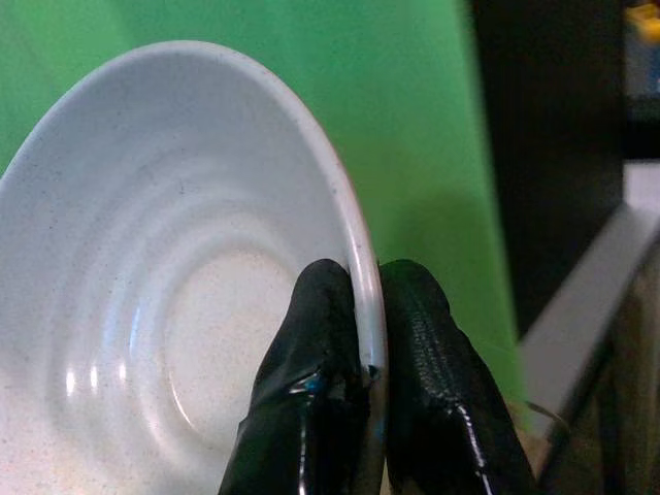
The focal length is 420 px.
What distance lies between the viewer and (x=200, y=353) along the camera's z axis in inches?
5.65

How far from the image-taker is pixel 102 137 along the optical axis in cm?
14.3

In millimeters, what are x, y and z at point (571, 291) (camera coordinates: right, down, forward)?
(178, 36, 306)

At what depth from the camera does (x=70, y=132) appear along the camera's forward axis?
0.465ft

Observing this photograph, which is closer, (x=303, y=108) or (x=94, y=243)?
(x=303, y=108)

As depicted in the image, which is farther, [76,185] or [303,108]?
[76,185]

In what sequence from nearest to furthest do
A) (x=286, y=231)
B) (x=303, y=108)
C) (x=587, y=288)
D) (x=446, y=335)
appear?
(x=446, y=335) → (x=303, y=108) → (x=286, y=231) → (x=587, y=288)

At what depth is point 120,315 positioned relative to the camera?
160 mm

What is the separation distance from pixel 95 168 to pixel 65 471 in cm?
10.7

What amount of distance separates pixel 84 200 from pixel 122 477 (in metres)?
0.099

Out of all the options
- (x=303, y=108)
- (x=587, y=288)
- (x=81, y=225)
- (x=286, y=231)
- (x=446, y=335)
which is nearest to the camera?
(x=446, y=335)

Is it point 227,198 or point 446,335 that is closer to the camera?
point 446,335

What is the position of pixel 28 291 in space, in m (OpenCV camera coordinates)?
(-0.113, 0.018, 0.157)

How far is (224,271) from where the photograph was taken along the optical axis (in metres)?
0.142

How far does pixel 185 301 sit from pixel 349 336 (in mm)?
98

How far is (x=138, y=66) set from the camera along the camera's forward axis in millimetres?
122

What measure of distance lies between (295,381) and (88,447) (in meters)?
0.132

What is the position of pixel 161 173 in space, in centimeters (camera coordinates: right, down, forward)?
(-5.9, -2.4, 14.8)

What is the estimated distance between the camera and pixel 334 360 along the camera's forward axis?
0.063 m

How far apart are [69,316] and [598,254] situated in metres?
0.362

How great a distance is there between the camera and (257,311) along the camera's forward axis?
132 millimetres

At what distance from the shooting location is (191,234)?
14.9cm
